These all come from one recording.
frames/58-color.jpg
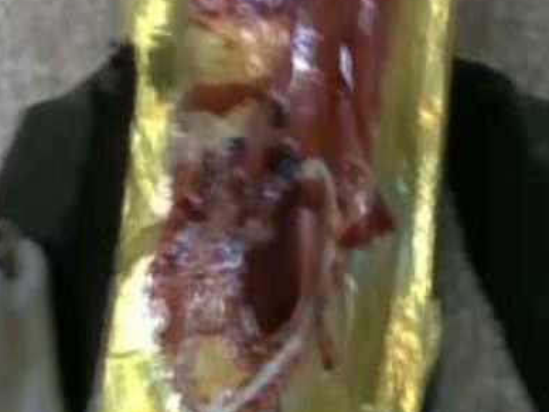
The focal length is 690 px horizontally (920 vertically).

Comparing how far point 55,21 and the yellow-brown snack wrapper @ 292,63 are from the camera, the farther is point 55,21.
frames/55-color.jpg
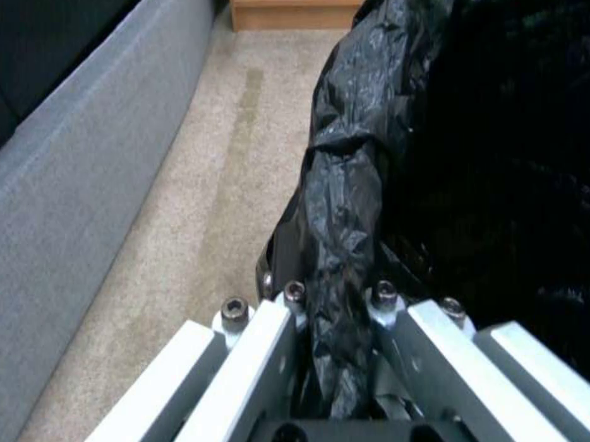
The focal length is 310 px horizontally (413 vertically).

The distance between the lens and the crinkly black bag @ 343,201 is 11.1 cm.
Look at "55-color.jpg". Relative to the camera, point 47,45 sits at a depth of 37.7 cm.
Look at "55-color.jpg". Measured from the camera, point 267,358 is 7.7 cm away.
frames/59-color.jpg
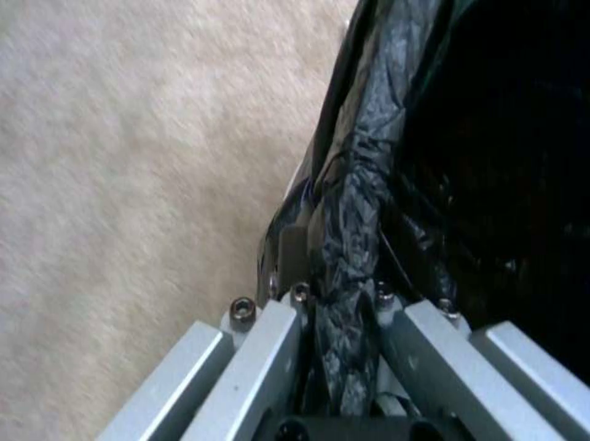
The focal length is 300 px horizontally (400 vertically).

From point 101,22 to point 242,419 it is 43.1 cm.
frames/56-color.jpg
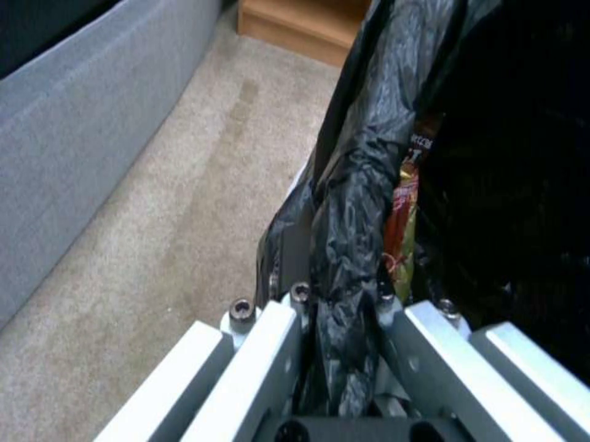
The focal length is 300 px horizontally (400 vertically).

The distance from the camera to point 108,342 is 39.1 cm.
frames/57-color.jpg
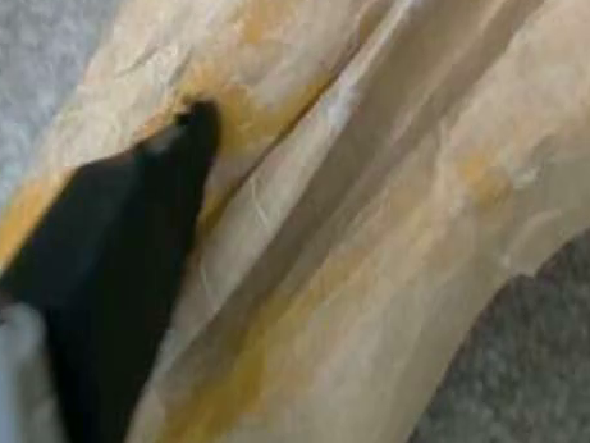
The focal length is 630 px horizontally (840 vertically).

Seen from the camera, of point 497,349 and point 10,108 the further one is point 10,108.
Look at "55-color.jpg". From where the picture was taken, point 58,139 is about 36.7 cm away.
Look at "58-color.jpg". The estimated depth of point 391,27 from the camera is 10.8 cm.
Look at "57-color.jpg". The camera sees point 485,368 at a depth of 14.6 cm.
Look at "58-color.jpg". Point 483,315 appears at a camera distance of 14.0 cm.
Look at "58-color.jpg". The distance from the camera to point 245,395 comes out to 11.8 cm.
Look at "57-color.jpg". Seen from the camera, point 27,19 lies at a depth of 20.1 cm.
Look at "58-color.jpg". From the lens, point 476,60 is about 13.4 cm away.
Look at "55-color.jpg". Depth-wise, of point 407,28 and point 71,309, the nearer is point 407,28.
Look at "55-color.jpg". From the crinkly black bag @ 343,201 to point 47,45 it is 44.9 cm.
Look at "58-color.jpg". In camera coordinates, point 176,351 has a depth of 12.1 cm.
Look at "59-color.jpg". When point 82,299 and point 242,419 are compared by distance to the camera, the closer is point 242,419.
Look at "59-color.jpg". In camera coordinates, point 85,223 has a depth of 28.6 cm.
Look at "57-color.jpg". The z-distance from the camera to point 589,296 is 14.0 cm.
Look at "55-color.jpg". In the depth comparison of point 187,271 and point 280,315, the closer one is point 280,315.
